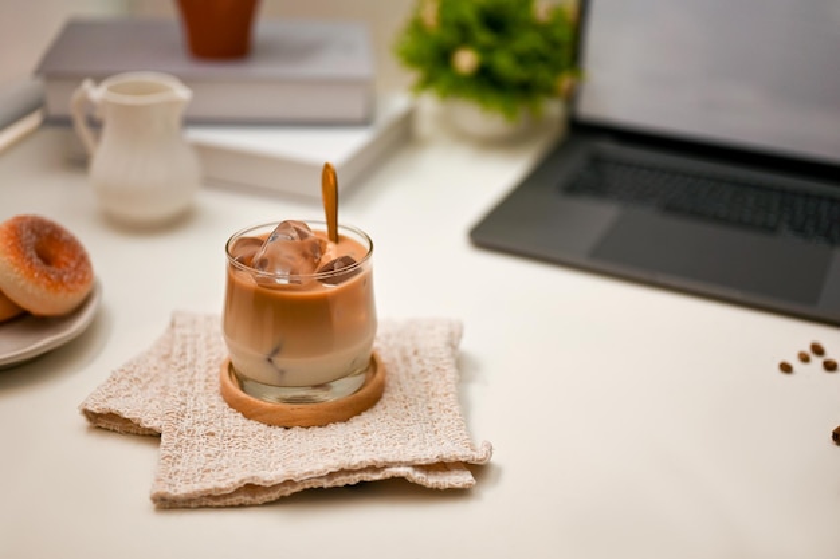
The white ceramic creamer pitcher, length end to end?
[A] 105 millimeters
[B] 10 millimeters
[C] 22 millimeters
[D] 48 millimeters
[A]
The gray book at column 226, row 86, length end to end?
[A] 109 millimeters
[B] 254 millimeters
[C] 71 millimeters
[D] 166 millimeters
[B]
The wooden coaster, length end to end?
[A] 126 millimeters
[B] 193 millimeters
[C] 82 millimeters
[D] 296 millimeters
[C]
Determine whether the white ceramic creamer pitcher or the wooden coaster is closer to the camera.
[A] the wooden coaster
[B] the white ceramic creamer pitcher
[A]
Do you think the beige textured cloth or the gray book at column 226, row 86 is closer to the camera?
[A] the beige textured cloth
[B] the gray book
[A]
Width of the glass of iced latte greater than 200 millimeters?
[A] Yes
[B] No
[B]
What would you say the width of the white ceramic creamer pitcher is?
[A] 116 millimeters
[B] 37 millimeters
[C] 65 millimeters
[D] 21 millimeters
[C]
